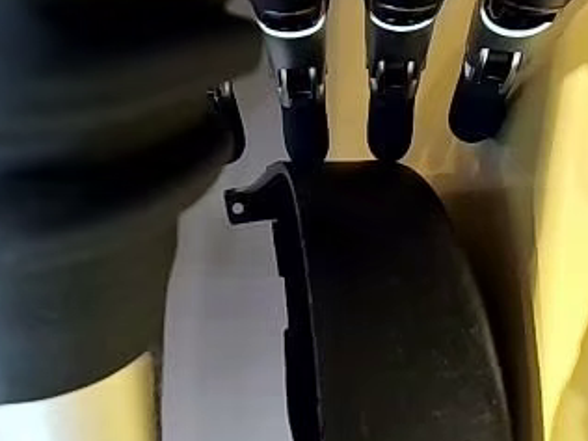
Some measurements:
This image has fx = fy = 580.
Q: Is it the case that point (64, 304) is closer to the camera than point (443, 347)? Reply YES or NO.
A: YES.
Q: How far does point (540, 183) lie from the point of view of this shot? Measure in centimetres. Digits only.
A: 13.1
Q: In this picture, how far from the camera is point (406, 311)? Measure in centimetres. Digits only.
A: 13.3
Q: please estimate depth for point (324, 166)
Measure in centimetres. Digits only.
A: 16.3
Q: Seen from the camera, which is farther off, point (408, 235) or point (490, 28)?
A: point (408, 235)
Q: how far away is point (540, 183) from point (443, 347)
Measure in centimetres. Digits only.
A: 4.4
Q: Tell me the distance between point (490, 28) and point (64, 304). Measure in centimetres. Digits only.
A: 9.8
